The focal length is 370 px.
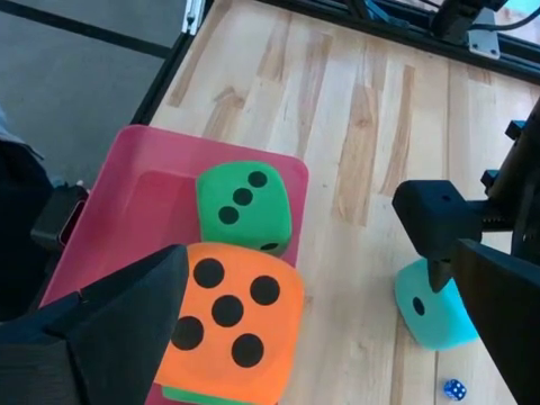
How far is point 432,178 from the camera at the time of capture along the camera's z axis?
1.479 feet

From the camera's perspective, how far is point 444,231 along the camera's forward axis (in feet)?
0.732

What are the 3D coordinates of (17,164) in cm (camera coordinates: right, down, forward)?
(-36.0, -5.4, 54.4)

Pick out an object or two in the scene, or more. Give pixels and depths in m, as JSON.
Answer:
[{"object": "orange die", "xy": [235, 321], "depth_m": 0.196}]

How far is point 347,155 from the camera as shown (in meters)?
0.450

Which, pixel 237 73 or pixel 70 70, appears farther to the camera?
pixel 70 70

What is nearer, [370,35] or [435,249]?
[435,249]

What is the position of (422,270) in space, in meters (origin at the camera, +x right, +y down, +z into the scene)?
(0.135, 0.060, 0.316)

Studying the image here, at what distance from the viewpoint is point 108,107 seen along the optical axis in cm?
143.4

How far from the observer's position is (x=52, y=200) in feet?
1.072

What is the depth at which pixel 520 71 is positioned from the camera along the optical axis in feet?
1.787

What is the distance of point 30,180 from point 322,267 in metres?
0.424

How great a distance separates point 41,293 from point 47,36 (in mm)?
1637

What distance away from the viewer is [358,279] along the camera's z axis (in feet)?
1.251

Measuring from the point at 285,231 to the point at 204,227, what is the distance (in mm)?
68

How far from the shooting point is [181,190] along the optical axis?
0.402m

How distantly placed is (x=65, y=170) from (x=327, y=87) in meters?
1.111

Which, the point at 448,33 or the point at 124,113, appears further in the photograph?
the point at 124,113
